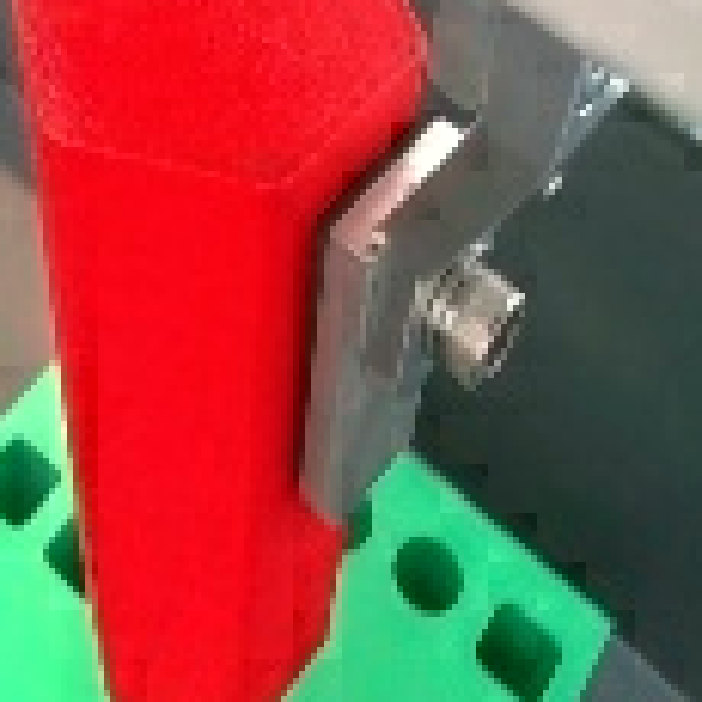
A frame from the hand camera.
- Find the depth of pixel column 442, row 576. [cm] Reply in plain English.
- I'd estimate 38.9cm.
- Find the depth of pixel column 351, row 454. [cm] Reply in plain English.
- I'd estimate 13.2cm.
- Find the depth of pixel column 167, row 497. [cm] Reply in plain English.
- I'd estimate 13.8cm.
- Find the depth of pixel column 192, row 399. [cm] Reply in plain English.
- I'd estimate 12.7cm.
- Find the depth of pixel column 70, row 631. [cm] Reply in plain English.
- I'd estimate 33.4cm.
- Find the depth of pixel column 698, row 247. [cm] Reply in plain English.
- I'd estimate 36.6cm.
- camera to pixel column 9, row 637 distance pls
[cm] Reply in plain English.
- Approximately 32.9cm.
